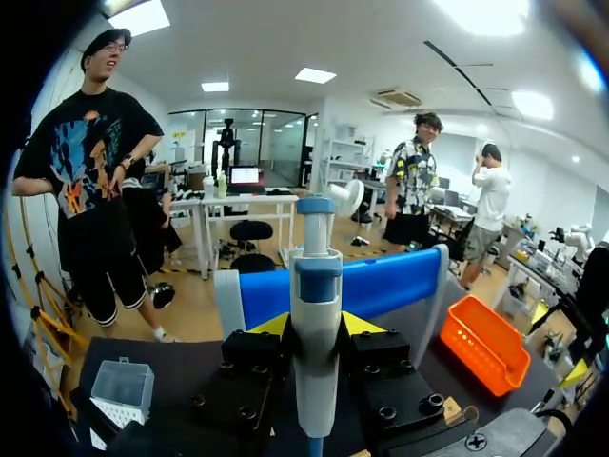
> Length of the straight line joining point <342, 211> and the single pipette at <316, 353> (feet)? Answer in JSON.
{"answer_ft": 5.2}
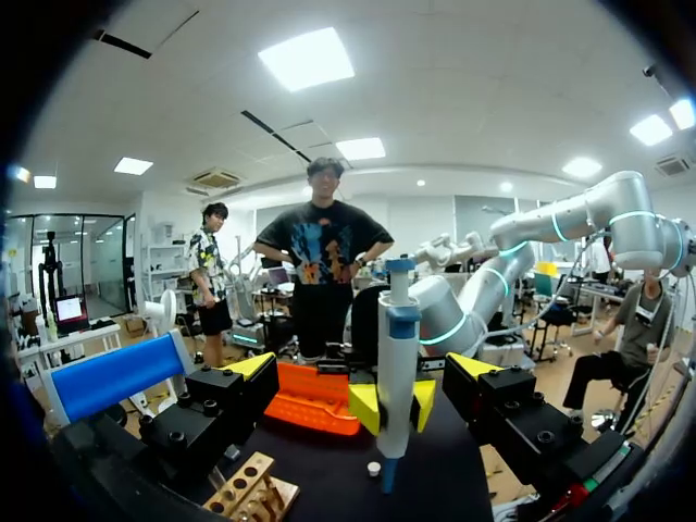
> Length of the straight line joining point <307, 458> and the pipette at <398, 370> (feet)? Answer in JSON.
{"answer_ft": 1.3}
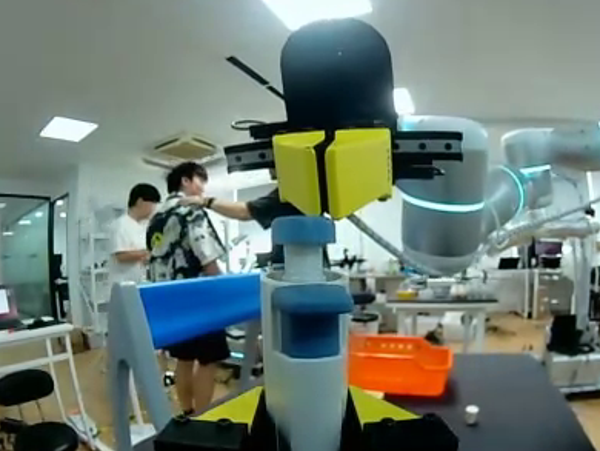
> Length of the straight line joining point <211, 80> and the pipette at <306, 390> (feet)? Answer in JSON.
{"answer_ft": 9.9}
